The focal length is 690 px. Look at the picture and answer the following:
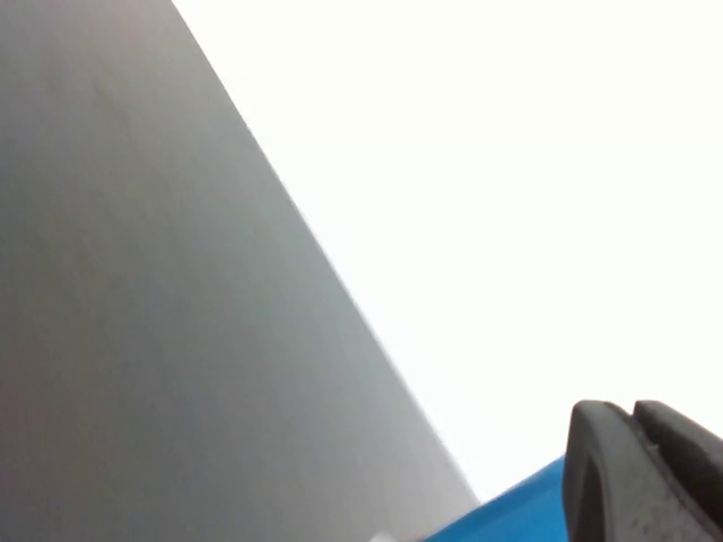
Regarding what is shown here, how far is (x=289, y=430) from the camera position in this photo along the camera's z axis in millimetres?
318

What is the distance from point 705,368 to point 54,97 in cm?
59.7

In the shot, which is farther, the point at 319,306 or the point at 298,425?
the point at 319,306

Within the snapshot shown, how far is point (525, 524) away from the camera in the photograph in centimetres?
31.7

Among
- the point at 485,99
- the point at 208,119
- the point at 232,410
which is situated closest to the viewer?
the point at 232,410

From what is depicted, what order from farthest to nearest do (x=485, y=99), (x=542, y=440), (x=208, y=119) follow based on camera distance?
(x=542, y=440)
(x=485, y=99)
(x=208, y=119)

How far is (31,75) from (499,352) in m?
0.479

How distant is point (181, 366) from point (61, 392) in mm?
67

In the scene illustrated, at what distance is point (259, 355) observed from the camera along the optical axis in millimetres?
333

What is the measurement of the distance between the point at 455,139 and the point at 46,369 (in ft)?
1.457

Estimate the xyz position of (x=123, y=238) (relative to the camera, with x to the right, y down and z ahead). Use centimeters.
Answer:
(-9.2, -1.5, 26.6)

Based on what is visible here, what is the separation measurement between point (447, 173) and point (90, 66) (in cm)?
33.2

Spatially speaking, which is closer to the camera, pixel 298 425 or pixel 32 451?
pixel 32 451

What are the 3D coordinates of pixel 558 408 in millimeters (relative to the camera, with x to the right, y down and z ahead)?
(186, 124, 660)

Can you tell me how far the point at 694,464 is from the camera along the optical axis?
93 millimetres

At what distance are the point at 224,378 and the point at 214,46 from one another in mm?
361

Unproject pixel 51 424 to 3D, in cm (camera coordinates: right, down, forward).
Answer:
(-8.2, 3.8, 18.2)

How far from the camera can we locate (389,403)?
1.767 feet

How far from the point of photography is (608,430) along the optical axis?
0.332 feet

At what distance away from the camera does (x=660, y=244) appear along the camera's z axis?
1.982 ft

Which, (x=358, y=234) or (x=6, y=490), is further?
(x=358, y=234)

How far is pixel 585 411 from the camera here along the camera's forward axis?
11.1 cm

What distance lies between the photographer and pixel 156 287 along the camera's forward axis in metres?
0.271
